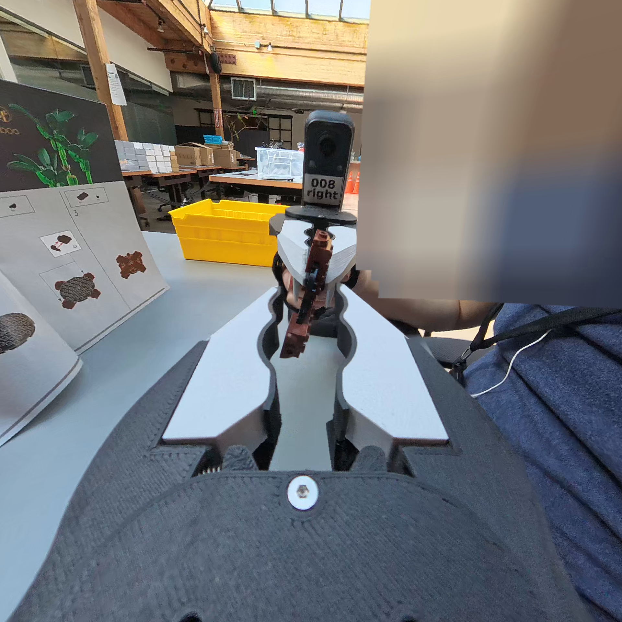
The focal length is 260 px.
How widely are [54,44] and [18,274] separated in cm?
665.9

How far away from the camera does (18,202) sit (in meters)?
0.27

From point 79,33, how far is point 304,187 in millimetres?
7208

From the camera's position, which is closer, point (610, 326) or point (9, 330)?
point (610, 326)

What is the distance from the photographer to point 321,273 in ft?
0.48

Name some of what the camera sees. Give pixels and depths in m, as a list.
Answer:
- grey table [208, 303]: 0.434 m
- instruction booklet [67, 235]: 0.315 m

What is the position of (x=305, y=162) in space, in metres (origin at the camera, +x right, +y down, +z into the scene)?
(-0.005, -0.143, 0.251)

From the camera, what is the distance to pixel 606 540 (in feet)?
0.53

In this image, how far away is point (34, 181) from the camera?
0.934ft

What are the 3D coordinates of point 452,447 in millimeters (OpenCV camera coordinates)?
(33, 32, 62)

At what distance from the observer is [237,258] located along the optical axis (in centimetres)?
58.1

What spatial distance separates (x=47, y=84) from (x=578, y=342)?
262.00 inches

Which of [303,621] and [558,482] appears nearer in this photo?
[303,621]

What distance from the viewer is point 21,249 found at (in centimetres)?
27.1

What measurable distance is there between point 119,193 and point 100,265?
0.11 m

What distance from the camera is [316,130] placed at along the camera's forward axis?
229mm

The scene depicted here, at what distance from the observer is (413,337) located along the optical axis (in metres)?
0.39

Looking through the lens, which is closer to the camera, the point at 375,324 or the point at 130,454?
the point at 130,454
